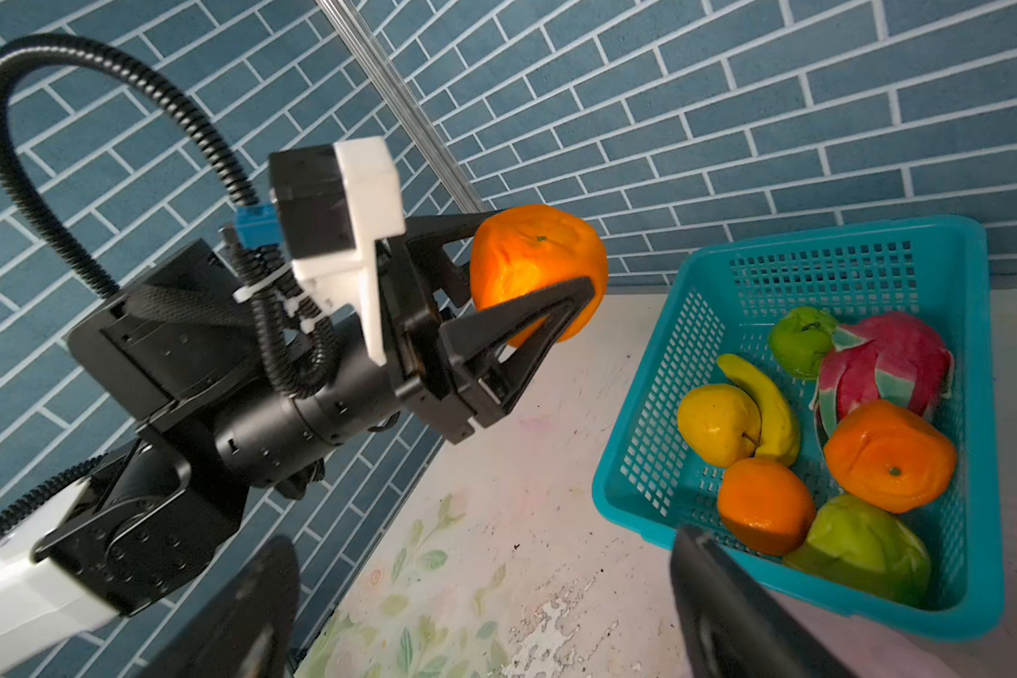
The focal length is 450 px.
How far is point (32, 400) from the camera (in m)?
0.523
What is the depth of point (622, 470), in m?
0.457
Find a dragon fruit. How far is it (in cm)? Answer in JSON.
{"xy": [889, 361], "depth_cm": 38.0}
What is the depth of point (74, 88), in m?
0.549
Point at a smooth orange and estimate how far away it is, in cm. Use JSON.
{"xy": [536, 246], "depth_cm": 22.8}
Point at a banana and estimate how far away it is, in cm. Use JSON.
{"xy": [782, 433], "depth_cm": 44.2}
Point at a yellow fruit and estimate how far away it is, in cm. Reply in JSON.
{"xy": [719, 419], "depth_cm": 45.1}
